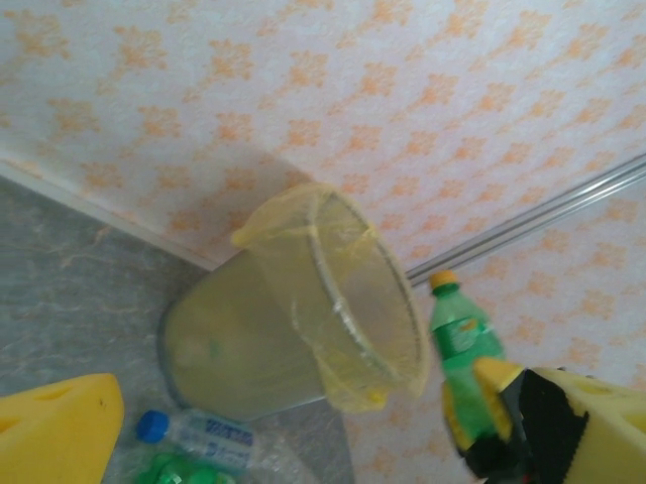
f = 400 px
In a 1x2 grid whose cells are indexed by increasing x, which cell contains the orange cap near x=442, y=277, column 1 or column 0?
column 1
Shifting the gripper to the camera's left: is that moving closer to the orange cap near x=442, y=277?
no
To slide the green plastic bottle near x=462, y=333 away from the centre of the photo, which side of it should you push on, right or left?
left
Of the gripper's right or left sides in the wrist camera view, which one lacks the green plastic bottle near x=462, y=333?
left
